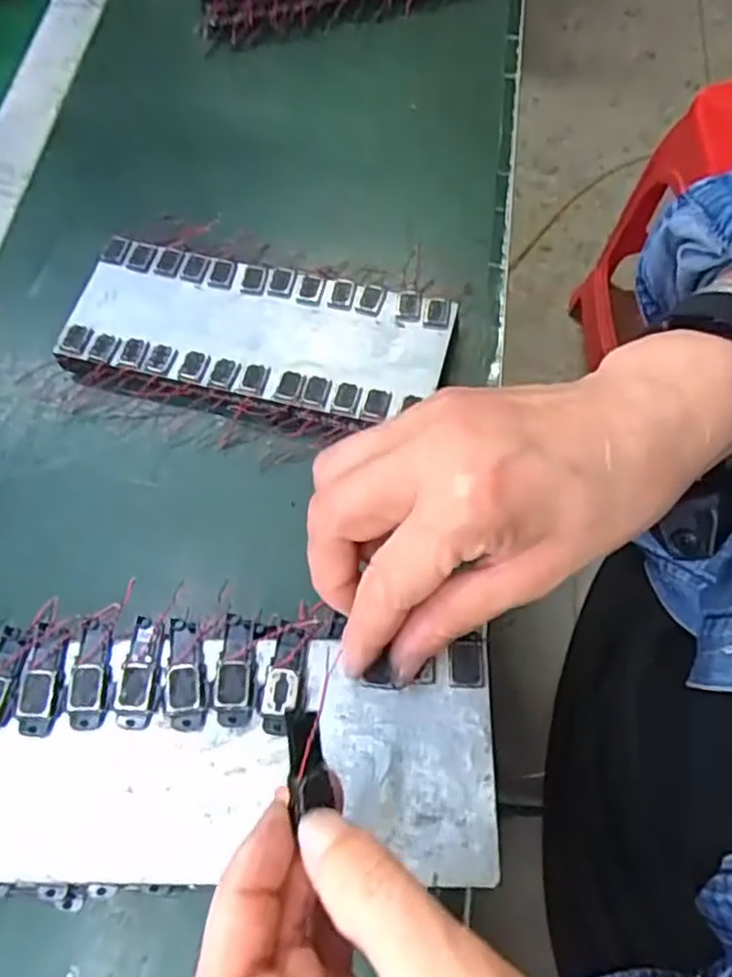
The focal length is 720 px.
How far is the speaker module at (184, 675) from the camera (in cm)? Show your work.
Edges: (181, 620), (185, 732)
Actual span ≈ 4.1 cm
Apparent span = √((185 − 181)² + (732 − 620)²) = 112 px
Distance = focal length × actual span / apparent span = 720 × 4.1 / 112 = 26.4 cm
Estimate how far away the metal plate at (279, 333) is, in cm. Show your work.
Edges: (71, 310), (440, 381)
Actual span ≈ 20.2 cm
Apparent span = √((440 − 71)² + (381 − 310)²) = 376 px
Distance = focal length × actual span / apparent span = 720 × 20.2 / 376 = 38.7 cm
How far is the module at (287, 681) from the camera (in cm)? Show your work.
Edges: (290, 628), (279, 736)
Actual span ≈ 3.9 cm
Apparent span = √((290 − 279)² + (736 − 628)²) = 109 px
Distance = focal length × actual span / apparent span = 720 × 3.9 / 109 = 25.8 cm
